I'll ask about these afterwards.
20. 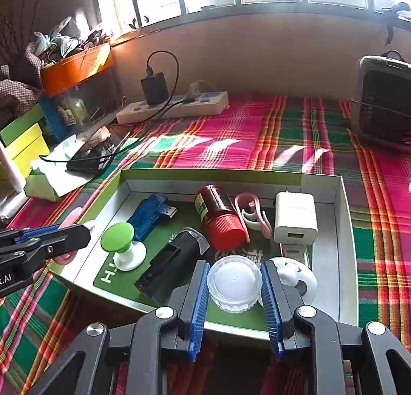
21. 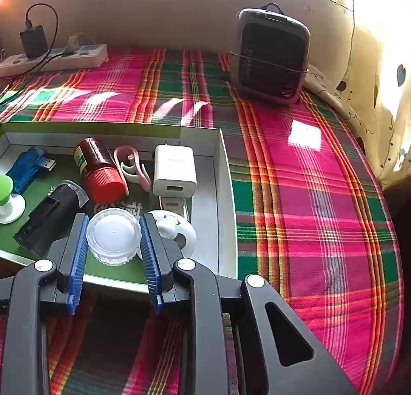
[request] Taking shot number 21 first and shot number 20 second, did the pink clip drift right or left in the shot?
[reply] right
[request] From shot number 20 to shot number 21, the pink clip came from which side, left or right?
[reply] right
